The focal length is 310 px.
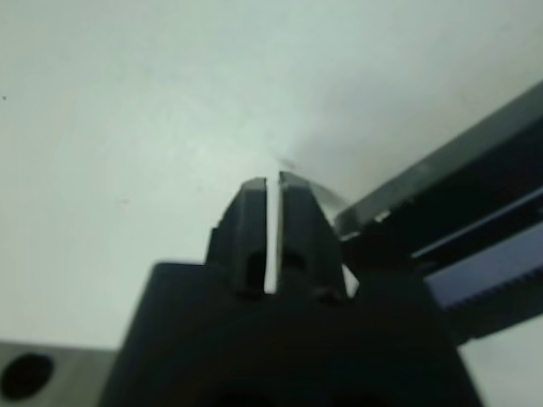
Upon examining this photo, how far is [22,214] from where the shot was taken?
195 mm

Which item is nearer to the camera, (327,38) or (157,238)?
(327,38)

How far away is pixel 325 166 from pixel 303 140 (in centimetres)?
1.4

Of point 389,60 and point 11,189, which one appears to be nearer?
point 389,60

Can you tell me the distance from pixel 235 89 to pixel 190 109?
0.074 ft

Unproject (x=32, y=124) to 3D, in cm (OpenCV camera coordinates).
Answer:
(-12.6, -4.2, 16.6)

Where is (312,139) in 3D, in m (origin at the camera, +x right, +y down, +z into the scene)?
(0.016, -0.026, 0.126)

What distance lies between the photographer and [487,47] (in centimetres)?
10.2

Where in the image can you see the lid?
[522,198]

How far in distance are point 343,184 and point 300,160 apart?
20 mm

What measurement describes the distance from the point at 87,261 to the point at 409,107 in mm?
194

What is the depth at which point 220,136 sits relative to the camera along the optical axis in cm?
13.7

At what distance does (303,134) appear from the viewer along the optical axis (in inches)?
4.99

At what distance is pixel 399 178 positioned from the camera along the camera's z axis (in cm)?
11.8

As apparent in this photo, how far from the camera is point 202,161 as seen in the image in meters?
0.143

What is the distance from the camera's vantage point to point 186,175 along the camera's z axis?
148 millimetres

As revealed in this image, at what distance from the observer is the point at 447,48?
105 millimetres

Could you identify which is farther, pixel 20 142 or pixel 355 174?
pixel 20 142
